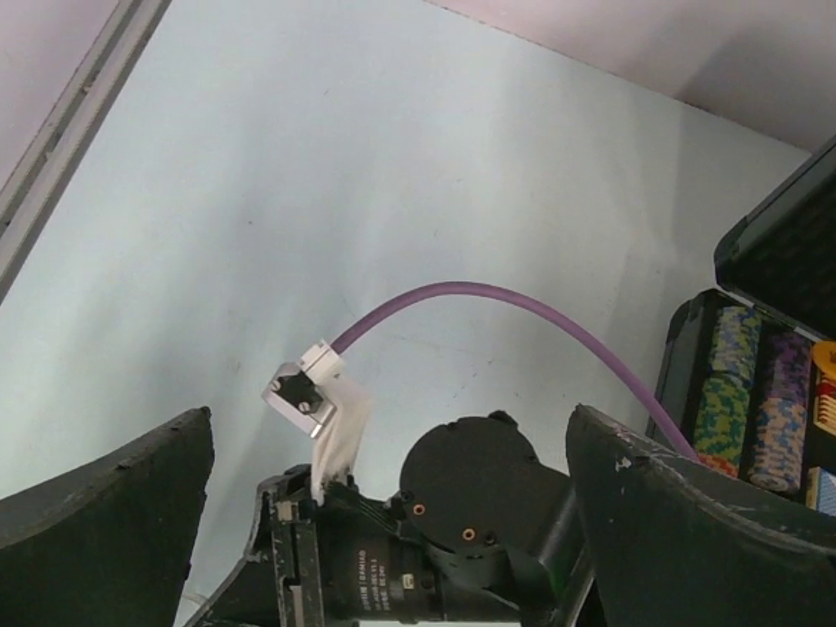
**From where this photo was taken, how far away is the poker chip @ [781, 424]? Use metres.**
Roughly 0.480 m from the viewpoint.

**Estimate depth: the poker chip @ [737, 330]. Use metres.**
About 0.508 m from the camera.

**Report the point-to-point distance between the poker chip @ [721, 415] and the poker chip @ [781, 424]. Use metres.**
It comes to 0.054 m.

